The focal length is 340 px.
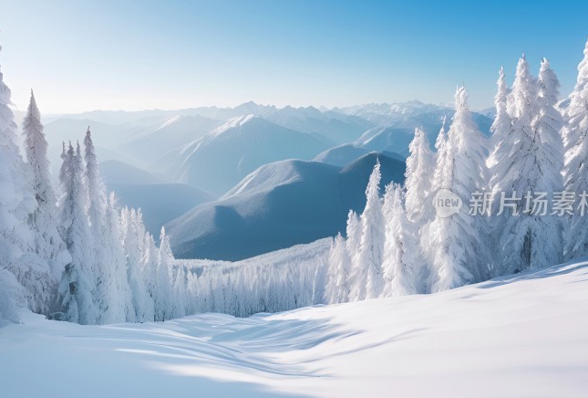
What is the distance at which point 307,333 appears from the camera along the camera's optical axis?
16681 millimetres

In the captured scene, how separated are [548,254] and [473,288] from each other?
929 centimetres

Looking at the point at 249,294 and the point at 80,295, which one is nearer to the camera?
the point at 80,295

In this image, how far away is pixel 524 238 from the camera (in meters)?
22.4

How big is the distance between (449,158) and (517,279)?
999 cm

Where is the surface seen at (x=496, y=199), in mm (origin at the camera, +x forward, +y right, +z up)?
(24213, 13858, -57)

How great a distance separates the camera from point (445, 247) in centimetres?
2437

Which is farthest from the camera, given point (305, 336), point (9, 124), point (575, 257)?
point (575, 257)

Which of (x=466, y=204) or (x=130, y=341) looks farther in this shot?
(x=466, y=204)

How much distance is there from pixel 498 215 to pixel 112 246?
30564 mm

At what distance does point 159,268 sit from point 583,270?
149 ft

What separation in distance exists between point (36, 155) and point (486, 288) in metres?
25.7

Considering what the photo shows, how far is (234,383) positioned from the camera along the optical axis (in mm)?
5746

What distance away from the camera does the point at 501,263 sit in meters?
24.0

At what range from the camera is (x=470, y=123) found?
24.9 metres

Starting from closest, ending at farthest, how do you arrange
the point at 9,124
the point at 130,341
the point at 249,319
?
the point at 130,341 < the point at 9,124 < the point at 249,319

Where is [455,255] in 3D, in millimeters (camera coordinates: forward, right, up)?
(23926, 11013, -3884)

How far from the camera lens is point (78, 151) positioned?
2387 cm

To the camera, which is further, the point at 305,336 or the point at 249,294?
the point at 249,294

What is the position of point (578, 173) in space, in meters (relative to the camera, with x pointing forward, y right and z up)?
(21.98, 17.42, 1.52)

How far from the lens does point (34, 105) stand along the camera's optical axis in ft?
65.2

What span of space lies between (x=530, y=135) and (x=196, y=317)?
29.3 m

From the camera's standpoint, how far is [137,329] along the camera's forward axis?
475 inches
